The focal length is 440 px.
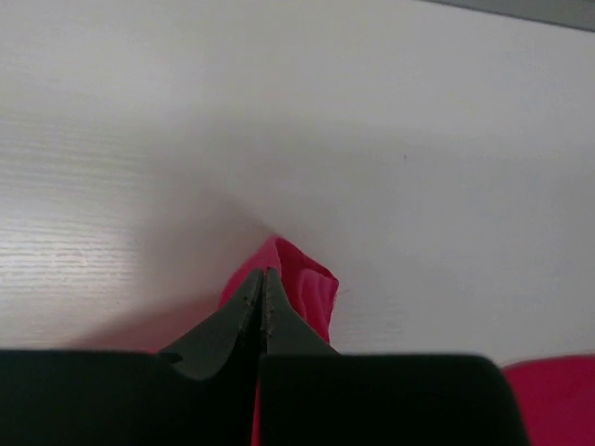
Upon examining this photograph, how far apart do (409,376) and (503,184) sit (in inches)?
12.02

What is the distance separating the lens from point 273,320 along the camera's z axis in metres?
0.098

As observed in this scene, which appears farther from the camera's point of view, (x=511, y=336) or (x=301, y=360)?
(x=511, y=336)

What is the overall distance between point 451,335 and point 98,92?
0.868 ft

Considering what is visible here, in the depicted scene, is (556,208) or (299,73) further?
(556,208)

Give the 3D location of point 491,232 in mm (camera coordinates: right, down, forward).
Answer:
(133, 7, 303)

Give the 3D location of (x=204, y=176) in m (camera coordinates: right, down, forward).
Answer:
(-0.053, -0.026, 0.246)

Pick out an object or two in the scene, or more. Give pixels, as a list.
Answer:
- cloth (298, 286)

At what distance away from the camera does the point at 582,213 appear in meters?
0.326

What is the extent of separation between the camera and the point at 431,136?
11.36 inches

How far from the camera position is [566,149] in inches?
12.63

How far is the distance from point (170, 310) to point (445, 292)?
17.8cm

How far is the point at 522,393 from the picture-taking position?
308mm

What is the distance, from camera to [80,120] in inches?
8.94

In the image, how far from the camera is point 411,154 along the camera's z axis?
0.284 m

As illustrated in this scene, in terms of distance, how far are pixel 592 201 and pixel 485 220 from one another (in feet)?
0.310

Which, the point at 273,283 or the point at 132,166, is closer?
the point at 273,283

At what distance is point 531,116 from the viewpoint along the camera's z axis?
31.2 centimetres
